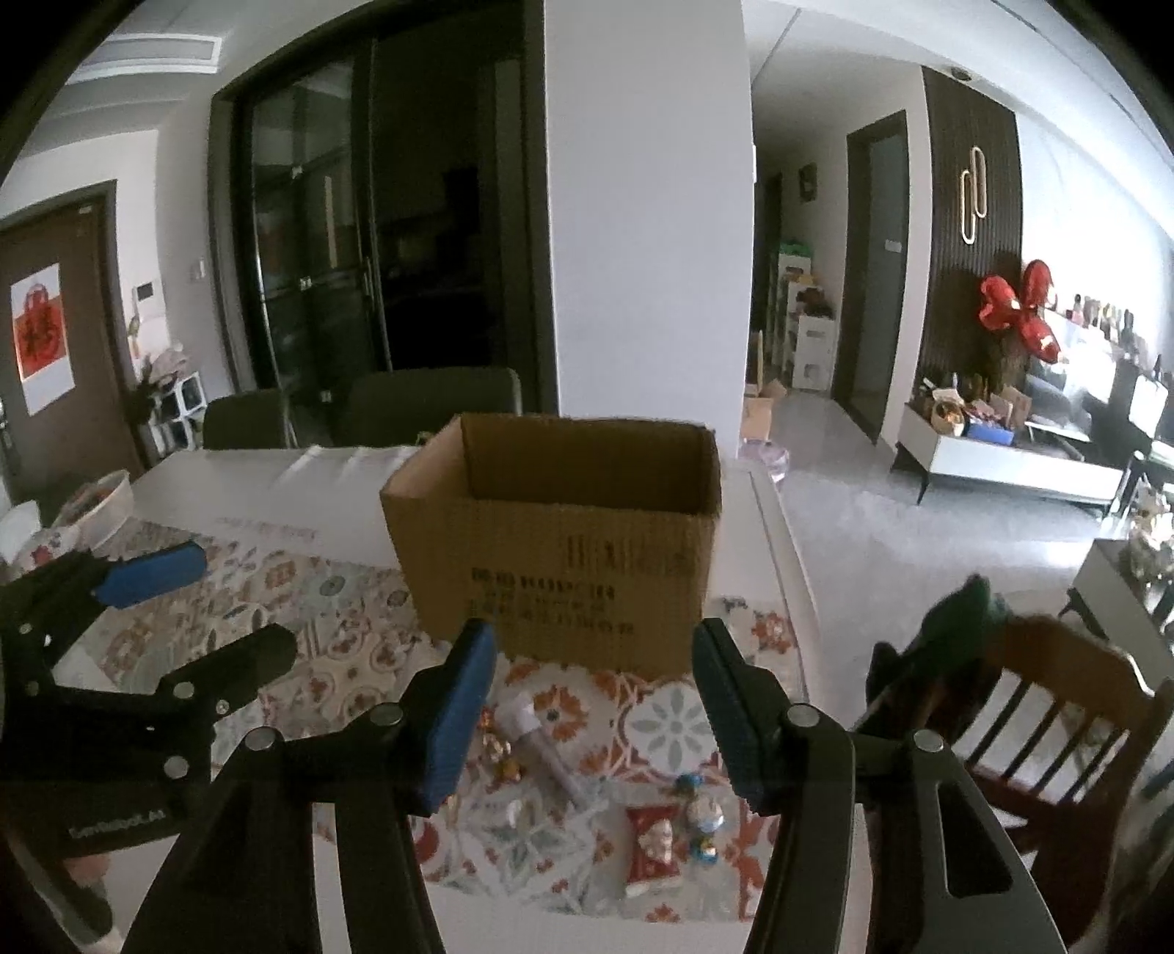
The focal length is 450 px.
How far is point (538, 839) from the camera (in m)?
0.228
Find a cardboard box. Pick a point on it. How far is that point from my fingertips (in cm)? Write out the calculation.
Where the fingertips would meet: pixel (598, 630), depth ≈ 12.9 cm
Cardboard box: pixel (572, 534), depth ≈ 27.4 cm
Ahead = object depth - fingertip depth = 27.4 - 12.9 = 14.5 cm
Right of the fingertips ≈ -1.4 cm
Down from the fingertips ≈ -1.9 cm
Straight-line distance = √(ahead² + right² + down²) = √(14.5² + (-1.4)² + (-1.9)²) = 14.7 cm
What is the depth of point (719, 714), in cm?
8.8
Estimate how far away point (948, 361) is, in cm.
176.5
